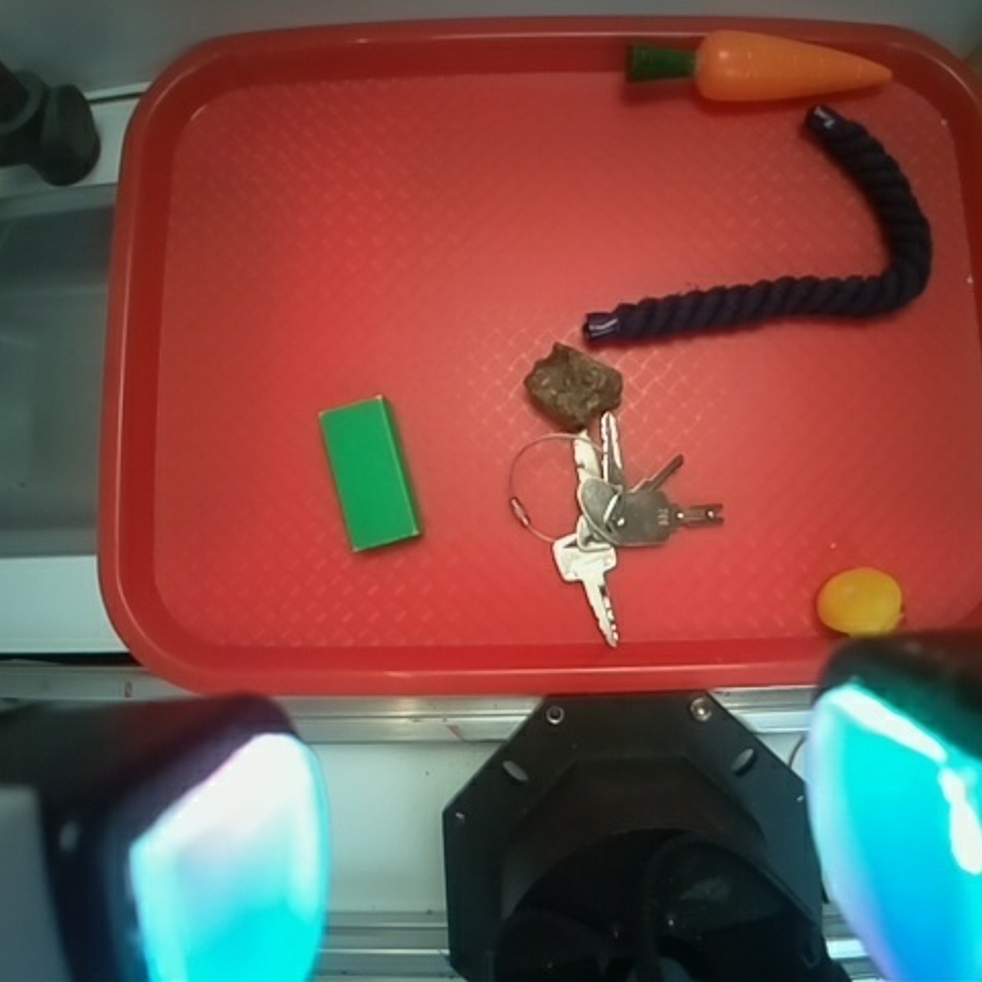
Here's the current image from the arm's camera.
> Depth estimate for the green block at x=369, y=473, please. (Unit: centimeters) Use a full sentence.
The depth of the green block at x=369, y=473 is 29.7 cm.
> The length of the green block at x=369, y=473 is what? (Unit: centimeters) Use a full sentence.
The estimate for the length of the green block at x=369, y=473 is 6.6 cm.
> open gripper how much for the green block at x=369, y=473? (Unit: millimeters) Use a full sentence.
The green block at x=369, y=473 has a width of 33 mm.
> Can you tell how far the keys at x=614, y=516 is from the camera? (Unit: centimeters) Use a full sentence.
The distance between the lens and the keys at x=614, y=516 is 30.0 cm.
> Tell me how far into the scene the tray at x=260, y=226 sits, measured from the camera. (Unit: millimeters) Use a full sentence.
Looking through the camera, the tray at x=260, y=226 is about 313 mm away.
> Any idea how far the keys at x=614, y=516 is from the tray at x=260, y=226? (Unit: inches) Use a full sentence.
The actual distance between the keys at x=614, y=516 and the tray at x=260, y=226 is close to 8.5 in.
